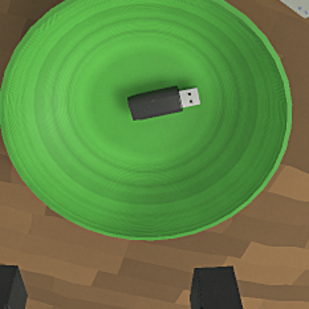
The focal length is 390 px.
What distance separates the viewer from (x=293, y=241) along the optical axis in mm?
334

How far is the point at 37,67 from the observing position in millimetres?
221

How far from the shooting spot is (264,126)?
0.786ft

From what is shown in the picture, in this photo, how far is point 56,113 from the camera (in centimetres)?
25.1

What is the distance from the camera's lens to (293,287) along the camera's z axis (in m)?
0.372

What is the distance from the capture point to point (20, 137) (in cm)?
23.7

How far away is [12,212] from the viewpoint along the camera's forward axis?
1.033 ft
